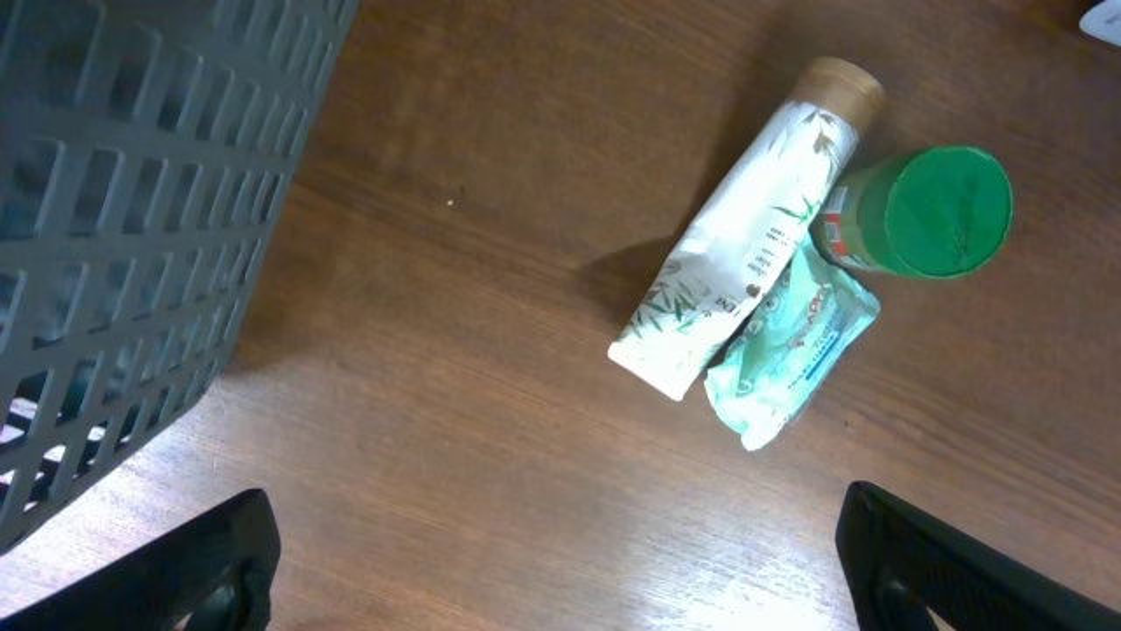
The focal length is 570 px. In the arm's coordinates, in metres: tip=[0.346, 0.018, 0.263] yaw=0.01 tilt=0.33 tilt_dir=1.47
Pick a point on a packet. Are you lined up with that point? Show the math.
Packet: pixel (818, 309)
Going straight down, the gripper lands at: (544, 315)
Offset right in the picture ≈ 0.156 m
Offset up in the picture ≈ 0.010 m
Picture right, in the arm's axes = (cos(yaw), sin(yaw)) = (cos(0.01), sin(0.01)) = (1.000, 0.010)
Picture up, in the arm's axes = (-sin(yaw), cos(yaw)) = (-0.010, 1.000)
Move = offset right * picture right + offset up * picture up = 0.156 * (1.000, 0.010) + 0.010 * (-0.010, 1.000) = (0.156, 0.012) m
Target = tip + move = (0.346, 0.018) + (0.156, 0.012) = (0.502, 0.030) m
Distance to move = sqrt(0.156^2 + 0.012^2) = 0.156 m
Lined up (within 0.02 m)? 0.156 >= 0.02, so no
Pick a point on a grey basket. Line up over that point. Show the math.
Grey basket: pixel (162, 93)
Going straight down, the gripper lands at: (544, 315)
Offset right in the picture ≈ -0.122 m
Offset up in the picture ≈ 0.091 m
Picture right, in the arm's axes = (cos(yaw), sin(yaw)) = (cos(0.01), sin(0.01)) = (1.000, 0.010)
Picture up, in the arm's axes = (-sin(yaw), cos(yaw)) = (-0.010, 1.000)
Move = offset right * picture right + offset up * picture up = -0.122 * (1.000, 0.010) + 0.091 * (-0.010, 1.000) = (-0.123, 0.090) m
Target = tip + move = (0.346, 0.018) + (-0.123, 0.090) = (0.223, 0.108) m
Distance to move = sqrt((-0.123)^2 + 0.090^2) = 0.152 m
Lined up before moving (within 0.02 m)? 0.152 >= 0.02, so no
